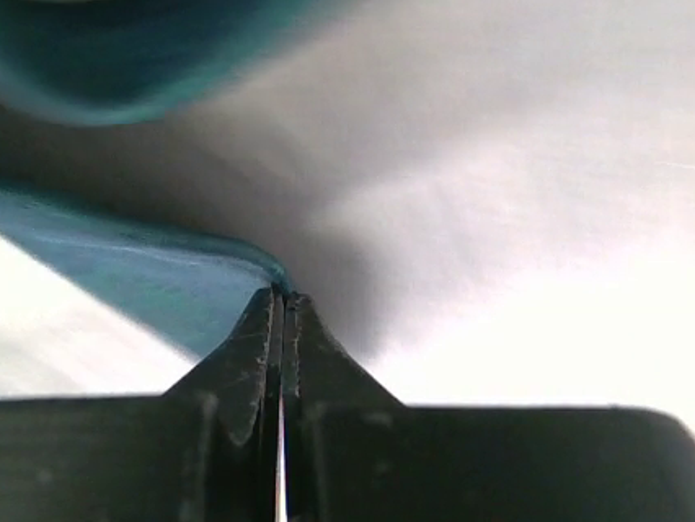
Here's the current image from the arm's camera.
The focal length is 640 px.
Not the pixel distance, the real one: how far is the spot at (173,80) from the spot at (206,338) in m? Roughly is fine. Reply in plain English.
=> That's roughly 0.11 m.
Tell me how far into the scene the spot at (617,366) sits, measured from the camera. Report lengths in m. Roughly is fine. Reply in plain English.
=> Roughly 0.23 m.
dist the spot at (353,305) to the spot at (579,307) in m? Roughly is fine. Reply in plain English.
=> I'd say 0.07 m.
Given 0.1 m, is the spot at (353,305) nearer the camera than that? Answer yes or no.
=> No
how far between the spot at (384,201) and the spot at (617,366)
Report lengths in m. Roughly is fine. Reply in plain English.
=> 0.12 m or so.
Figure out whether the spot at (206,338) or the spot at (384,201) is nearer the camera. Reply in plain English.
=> Going with the spot at (384,201).
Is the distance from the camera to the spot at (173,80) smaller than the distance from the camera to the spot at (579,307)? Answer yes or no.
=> Yes
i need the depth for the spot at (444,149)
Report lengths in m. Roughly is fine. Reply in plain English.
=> It's about 0.15 m away.
